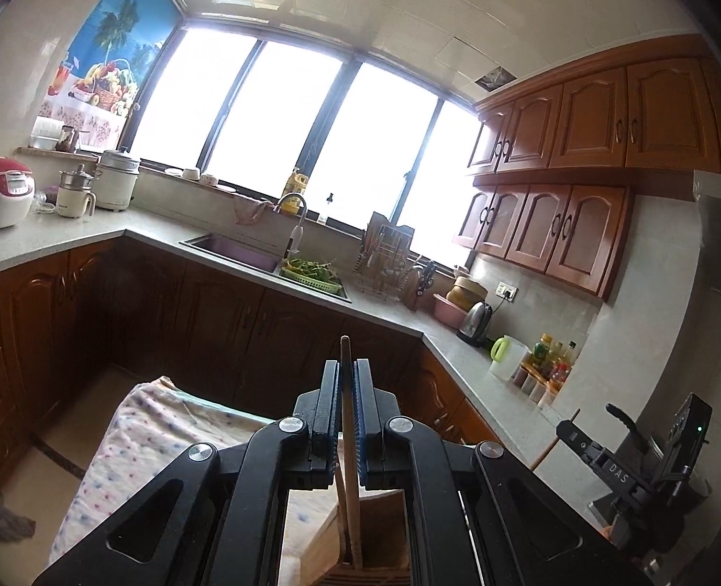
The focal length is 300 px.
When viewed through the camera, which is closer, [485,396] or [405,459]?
[405,459]

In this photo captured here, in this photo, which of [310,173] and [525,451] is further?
[310,173]

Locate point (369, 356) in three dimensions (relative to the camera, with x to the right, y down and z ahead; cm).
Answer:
(4.0, 28.3, 130.9)

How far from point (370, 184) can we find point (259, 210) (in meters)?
0.733

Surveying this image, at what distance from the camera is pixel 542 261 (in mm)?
1067

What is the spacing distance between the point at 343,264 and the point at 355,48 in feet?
4.985

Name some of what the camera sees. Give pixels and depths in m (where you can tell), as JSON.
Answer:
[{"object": "kettle", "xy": [477, 323], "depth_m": 1.431}, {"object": "dish rack", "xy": [386, 263], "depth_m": 1.589}, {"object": "grey worktop", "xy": [71, 234]}, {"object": "wooden utensil holder", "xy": [358, 555]}, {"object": "thin wooden chopstick", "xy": [346, 363]}, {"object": "sink", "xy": [233, 253]}]

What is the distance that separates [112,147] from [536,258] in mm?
2552

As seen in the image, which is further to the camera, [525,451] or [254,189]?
[254,189]

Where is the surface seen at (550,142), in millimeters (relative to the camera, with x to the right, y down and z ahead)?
(854, -661, 985)

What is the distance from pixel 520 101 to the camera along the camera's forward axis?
1.230 metres

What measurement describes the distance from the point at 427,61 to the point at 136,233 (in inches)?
75.03

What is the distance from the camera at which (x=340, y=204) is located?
1.828 m

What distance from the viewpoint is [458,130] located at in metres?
1.826

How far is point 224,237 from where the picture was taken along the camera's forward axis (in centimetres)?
153.3

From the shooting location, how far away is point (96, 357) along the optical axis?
0.965m

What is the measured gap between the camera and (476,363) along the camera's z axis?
1164mm

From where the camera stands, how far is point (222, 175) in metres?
1.666
